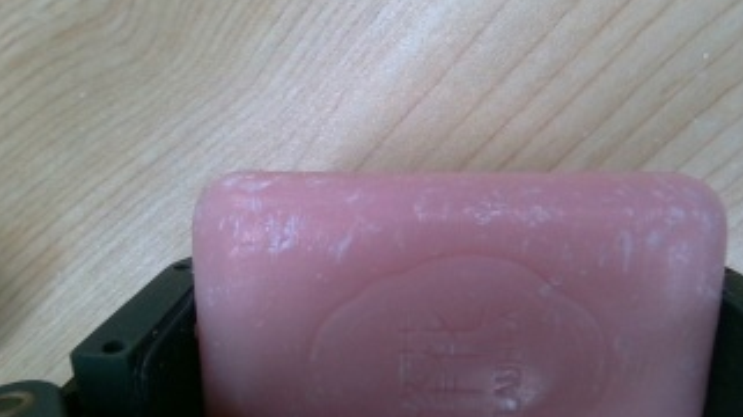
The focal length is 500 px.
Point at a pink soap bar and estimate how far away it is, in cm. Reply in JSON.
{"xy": [459, 320], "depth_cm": 6.8}
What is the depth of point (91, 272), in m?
0.116
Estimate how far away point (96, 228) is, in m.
0.114
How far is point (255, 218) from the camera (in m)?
0.067
